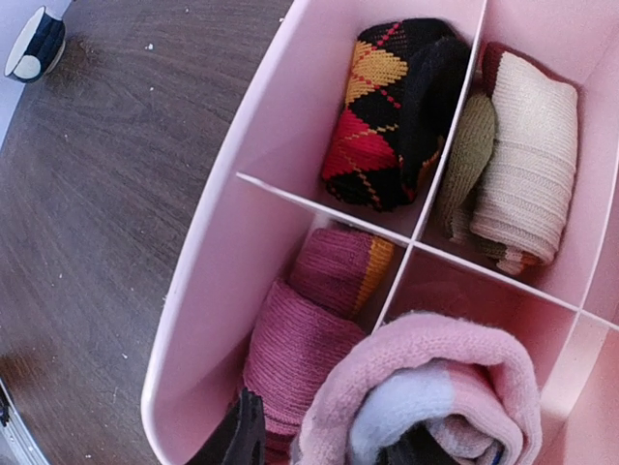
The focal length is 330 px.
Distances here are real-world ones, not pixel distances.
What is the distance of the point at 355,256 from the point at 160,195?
159mm

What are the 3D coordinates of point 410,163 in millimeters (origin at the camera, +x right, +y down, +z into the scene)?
(38, -27, 125)

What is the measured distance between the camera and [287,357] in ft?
0.39

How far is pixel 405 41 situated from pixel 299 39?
0.05 metres

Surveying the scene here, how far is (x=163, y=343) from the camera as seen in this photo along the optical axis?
9.8cm

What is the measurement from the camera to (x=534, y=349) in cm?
10.8

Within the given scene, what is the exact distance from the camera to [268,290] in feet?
0.45

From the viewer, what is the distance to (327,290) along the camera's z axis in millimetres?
131

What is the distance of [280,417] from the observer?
11.4 centimetres

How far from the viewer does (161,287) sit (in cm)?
20.9

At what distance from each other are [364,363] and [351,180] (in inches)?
3.34

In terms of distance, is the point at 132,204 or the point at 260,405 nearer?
the point at 260,405

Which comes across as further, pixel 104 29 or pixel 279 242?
pixel 104 29

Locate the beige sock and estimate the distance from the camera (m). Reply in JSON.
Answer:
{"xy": [532, 165], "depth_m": 0.109}

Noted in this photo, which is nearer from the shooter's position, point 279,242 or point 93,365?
point 279,242

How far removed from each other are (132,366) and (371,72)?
0.25m

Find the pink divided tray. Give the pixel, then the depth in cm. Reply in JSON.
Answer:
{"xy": [204, 252], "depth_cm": 10.0}

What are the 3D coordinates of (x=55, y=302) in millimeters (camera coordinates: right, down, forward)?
(-264, 74, 257)

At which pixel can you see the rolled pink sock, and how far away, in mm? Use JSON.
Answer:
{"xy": [426, 379], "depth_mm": 66}

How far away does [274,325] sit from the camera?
0.412 ft
